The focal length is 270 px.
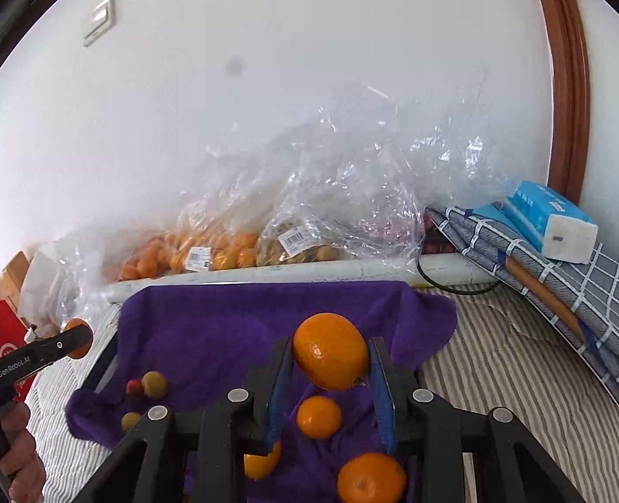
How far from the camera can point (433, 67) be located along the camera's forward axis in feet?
0.974

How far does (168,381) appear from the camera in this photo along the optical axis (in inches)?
8.84

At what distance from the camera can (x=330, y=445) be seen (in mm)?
151

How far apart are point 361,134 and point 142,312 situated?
1.100 feet

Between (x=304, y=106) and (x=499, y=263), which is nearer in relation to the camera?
(x=499, y=263)

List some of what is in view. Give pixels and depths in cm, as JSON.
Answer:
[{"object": "small mandarin", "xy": [319, 417], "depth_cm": 15.3}]

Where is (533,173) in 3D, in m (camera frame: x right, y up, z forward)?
(0.403, 0.157, 0.354)

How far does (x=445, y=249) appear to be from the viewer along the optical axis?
30.0 cm

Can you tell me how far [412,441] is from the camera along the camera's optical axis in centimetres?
5.8

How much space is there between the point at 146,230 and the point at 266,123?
0.960ft

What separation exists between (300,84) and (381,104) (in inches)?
6.21

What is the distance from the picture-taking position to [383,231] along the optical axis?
0.287 m

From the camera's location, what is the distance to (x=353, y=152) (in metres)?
0.305

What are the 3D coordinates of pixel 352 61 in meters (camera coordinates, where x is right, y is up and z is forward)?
(0.054, 0.268, 0.308)

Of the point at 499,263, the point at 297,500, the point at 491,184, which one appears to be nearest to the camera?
the point at 297,500

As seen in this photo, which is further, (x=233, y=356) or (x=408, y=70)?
(x=408, y=70)

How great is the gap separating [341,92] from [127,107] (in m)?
0.380

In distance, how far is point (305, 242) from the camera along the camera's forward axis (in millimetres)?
343
